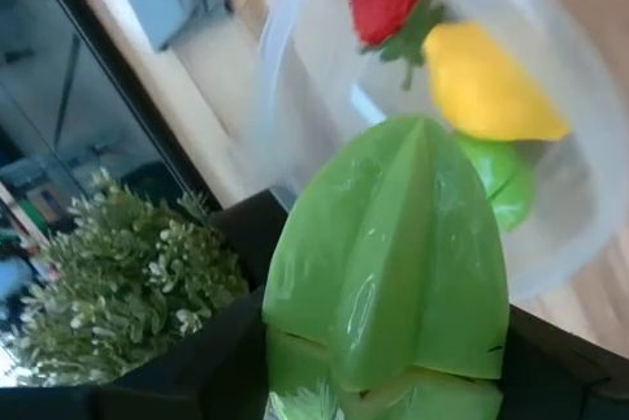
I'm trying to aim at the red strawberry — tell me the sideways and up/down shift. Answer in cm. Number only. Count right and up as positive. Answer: 1.4, 8.0
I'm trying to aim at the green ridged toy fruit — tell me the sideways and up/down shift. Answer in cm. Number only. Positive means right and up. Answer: 0.2, 2.2
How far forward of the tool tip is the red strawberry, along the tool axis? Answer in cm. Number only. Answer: 9.1
